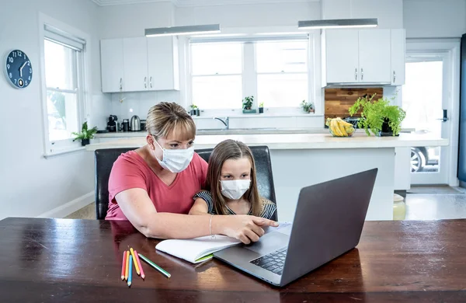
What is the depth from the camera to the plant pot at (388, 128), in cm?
302.9
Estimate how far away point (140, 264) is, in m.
0.956
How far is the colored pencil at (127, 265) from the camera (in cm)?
95.0
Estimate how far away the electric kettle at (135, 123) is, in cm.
522.9
